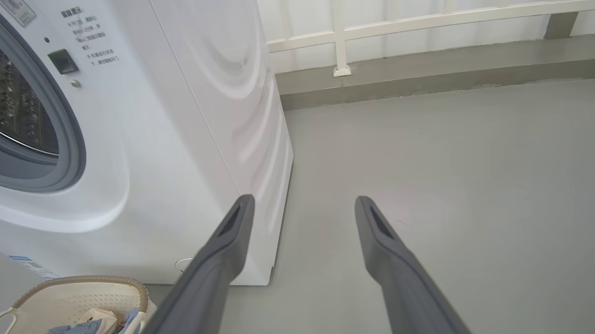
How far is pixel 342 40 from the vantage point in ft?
2.884

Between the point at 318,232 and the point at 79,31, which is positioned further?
the point at 318,232

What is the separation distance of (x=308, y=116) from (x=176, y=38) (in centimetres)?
69.1

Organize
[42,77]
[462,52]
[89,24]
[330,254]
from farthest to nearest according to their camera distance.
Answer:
[462,52], [330,254], [42,77], [89,24]

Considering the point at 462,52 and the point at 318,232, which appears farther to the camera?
the point at 462,52

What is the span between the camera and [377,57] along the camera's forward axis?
3.288 ft

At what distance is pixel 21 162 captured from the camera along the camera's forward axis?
0.374m

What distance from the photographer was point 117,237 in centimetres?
39.3

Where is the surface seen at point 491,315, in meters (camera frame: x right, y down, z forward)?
(0.293, 0.224, 0.372)

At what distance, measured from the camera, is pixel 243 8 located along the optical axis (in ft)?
1.402

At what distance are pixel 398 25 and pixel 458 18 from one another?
0.195 metres

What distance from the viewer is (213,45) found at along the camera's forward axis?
31.6 centimetres

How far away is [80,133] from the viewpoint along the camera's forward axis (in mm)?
285

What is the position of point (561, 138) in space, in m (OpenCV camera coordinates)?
(0.655, -0.071, 0.596)

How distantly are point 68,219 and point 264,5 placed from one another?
84.7 cm

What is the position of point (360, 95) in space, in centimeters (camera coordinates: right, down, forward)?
(22.8, -25.8, 90.5)

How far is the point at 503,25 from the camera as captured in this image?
868mm

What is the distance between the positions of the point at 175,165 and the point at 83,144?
133 millimetres

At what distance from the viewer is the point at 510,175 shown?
0.553 meters

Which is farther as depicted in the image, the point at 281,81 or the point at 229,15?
the point at 281,81

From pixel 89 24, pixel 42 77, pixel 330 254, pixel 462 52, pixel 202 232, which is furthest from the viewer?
pixel 462 52

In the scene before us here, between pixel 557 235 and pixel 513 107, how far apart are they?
0.454m

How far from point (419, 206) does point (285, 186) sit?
0.307m
